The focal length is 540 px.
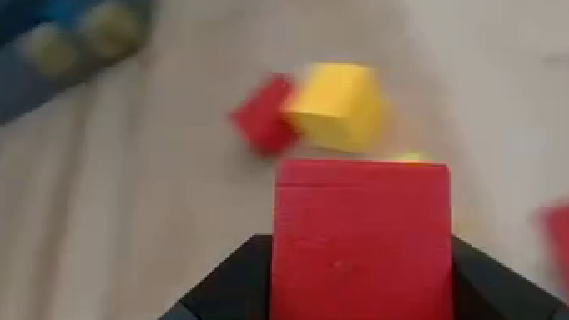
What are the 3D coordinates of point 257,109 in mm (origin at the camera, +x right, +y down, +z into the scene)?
(-13, -26, 278)

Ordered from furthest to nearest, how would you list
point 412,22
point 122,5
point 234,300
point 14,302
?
1. point 122,5
2. point 14,302
3. point 412,22
4. point 234,300

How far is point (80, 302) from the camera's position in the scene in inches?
11.56

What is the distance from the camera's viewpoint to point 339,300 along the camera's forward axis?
0.287 feet

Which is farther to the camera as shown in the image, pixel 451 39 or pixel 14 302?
pixel 14 302

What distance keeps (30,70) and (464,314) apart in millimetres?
430

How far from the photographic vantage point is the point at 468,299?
81 mm

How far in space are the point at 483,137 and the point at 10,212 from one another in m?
0.322

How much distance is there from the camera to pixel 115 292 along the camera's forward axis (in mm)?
285

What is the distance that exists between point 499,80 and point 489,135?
3.0cm

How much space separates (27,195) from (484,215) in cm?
31.5

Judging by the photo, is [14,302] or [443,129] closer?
[443,129]

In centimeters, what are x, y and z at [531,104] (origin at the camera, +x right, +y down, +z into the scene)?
(10.5, -2.4, 22.5)

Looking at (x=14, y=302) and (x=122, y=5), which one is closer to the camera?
(x=14, y=302)

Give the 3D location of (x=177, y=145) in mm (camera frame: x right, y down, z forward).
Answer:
(-65, -9, 331)

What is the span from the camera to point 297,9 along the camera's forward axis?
0.353 m

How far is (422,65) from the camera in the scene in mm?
269

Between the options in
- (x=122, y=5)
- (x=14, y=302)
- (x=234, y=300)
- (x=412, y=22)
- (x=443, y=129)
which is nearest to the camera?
(x=234, y=300)

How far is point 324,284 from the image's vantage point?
88 millimetres

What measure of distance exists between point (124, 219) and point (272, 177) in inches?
3.91

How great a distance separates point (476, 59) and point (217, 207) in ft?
0.486

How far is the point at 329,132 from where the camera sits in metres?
0.251

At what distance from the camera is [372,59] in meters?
0.290
